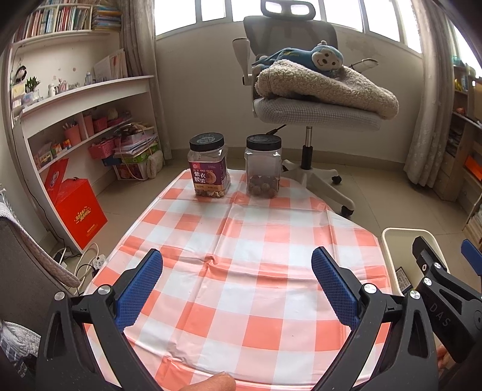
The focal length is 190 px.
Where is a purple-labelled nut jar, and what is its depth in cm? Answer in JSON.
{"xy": [208, 167], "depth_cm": 47.5}
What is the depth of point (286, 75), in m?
0.445
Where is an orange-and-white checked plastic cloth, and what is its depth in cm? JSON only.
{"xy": [241, 262], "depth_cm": 34.9}
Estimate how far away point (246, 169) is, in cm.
48.9
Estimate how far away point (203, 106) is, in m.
1.224
